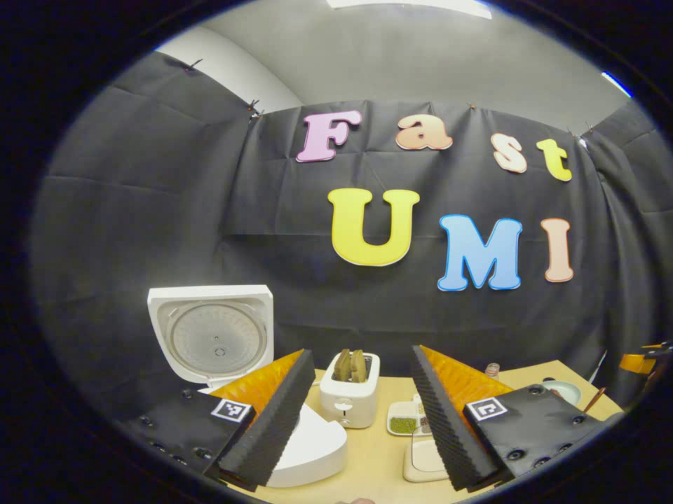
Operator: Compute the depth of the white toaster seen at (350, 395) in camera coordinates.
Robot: 40.0 centimeters
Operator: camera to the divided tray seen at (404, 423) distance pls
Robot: 40.6 centimeters
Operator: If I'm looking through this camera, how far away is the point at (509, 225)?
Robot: 68.9 centimeters
